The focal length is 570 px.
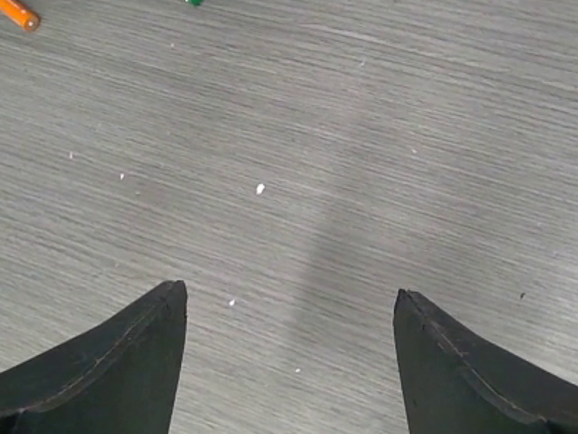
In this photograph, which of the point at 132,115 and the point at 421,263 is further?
the point at 132,115

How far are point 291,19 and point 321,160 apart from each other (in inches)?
3.07

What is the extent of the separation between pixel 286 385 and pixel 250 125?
138 millimetres

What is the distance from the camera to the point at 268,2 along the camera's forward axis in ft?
1.003

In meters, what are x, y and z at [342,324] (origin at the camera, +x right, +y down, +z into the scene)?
(0.027, 0.055, 0.285)

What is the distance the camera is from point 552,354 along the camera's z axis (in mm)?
263

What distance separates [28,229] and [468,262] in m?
0.245

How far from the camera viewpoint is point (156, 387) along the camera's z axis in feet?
0.398

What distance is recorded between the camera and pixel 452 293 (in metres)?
0.275

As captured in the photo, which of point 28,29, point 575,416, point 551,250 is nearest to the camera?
point 575,416

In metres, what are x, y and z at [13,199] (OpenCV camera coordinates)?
(-0.161, -0.010, 0.330)

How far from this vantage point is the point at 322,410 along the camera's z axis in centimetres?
28.4

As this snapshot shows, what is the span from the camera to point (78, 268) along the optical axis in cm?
31.8

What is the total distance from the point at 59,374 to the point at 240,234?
21.3cm

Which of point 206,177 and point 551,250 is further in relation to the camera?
point 206,177

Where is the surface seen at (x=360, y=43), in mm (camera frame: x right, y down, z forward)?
(37, -90, 294)

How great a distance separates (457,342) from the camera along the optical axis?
10.3 cm

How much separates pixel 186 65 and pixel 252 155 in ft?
0.211

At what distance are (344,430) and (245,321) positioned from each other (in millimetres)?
75

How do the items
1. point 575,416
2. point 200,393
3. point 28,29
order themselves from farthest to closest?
1. point 28,29
2. point 200,393
3. point 575,416

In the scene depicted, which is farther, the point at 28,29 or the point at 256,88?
the point at 28,29

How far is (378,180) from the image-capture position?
0.939 ft

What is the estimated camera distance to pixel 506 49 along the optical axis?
0.912ft
